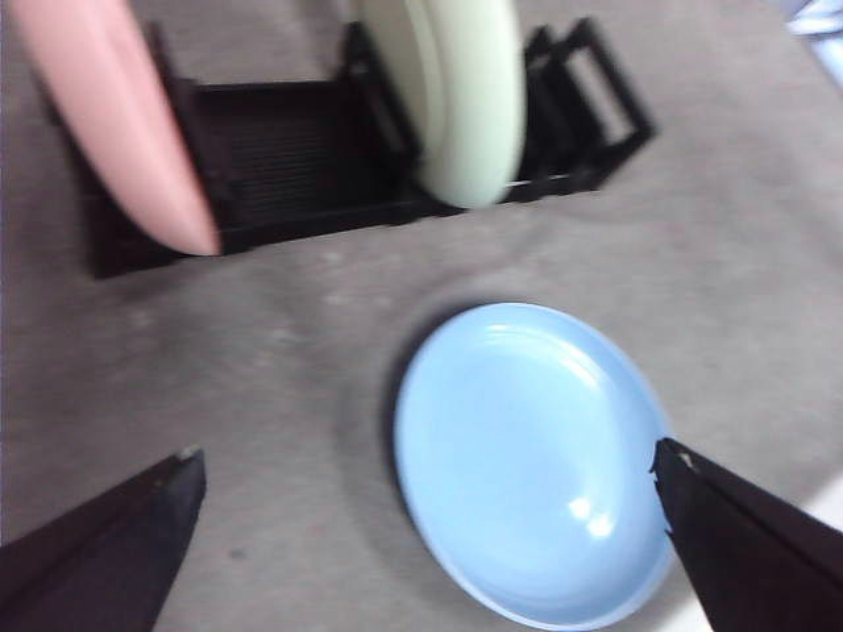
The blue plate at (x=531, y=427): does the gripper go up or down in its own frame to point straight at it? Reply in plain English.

In the gripper's own frame, pointing straight at the blue plate at (x=531, y=427) requires the gripper to move down.

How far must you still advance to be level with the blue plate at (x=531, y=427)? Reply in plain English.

The gripper's remaining advance to be level with the blue plate is 9.5 in.

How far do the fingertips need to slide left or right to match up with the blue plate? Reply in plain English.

The off-center distance of the blue plate from the gripper centerline is 2.6 in to the right.

